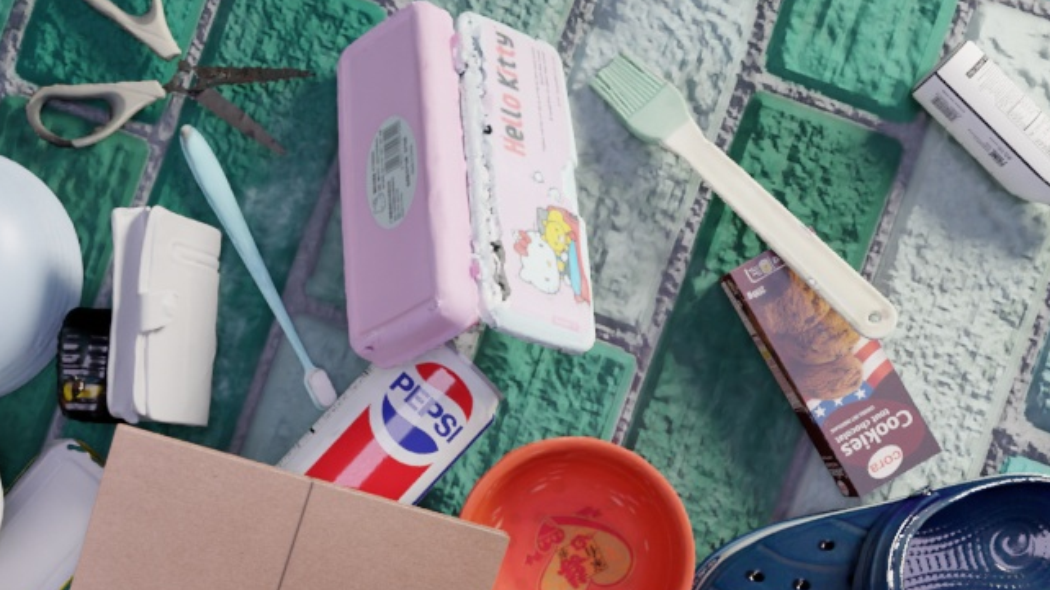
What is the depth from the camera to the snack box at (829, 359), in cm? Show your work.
Edge pixels: (762, 252), (894, 475)
Physical size across the line of sight ~ 14.3 cm
Size in pixels = sqrt((894 - 762)**2 + (475 - 252)**2) = 259 px
Focal length ~ 1500 px
Depth = focal length * physical size / size in pixels = 1500 * 14.3 / 259 = 82.8 cm
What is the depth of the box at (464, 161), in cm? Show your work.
Edge pixels: (414, 1), (414, 358)
Physical size across the line of sight ~ 19.1 cm
Size in pixels = 358 - 1 = 357 px
Depth = focal length * physical size / size in pixels = 1500 * 19.1 / 357 = 80.3 cm
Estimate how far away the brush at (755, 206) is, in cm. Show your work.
Edge pixels: (606, 62), (882, 338)
Physical size across the line of sight ~ 21.2 cm
Size in pixels = sqrt((882 - 606)**2 + (338 - 62)**2) = 390 px
Depth = focal length * physical size / size in pixels = 1500 * 21.2 / 390 = 81.5 cm
